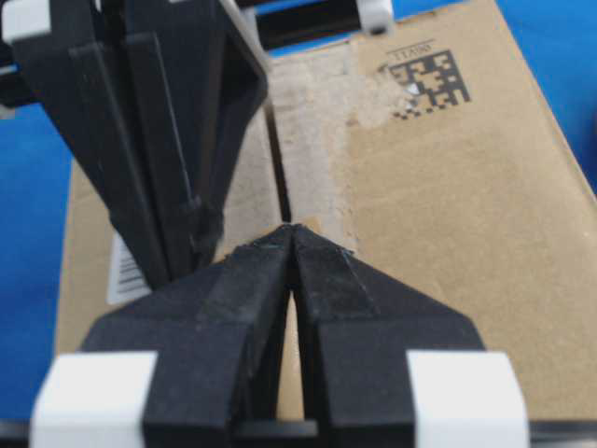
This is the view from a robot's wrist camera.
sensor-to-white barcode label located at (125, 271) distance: 0.246 m.
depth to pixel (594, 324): 0.179 m.
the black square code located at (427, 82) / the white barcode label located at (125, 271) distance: 0.149 m.
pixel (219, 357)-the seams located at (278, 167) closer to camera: Pixel (219, 357).
